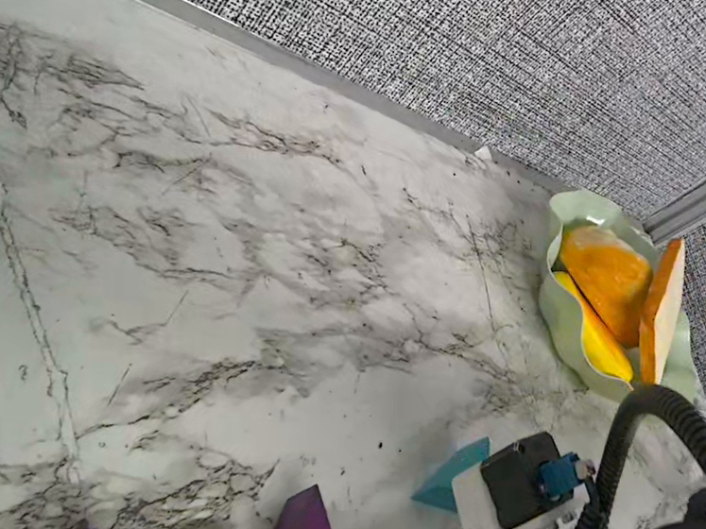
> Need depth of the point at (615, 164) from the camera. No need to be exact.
The depth at the point at (615, 164) is 28 inches.
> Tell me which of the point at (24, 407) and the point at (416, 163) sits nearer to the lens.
In the depth comparison of the point at (24, 407) and the point at (416, 163), the closer one is the point at (24, 407).
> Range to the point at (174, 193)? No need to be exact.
The distance between the lens and the point at (174, 193) is 15 inches.
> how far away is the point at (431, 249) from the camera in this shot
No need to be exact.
The camera sees the point at (431, 249) at a depth of 20 inches.
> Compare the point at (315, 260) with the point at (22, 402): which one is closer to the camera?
Checking the point at (315, 260) against the point at (22, 402), the one with less depth is the point at (22, 402).
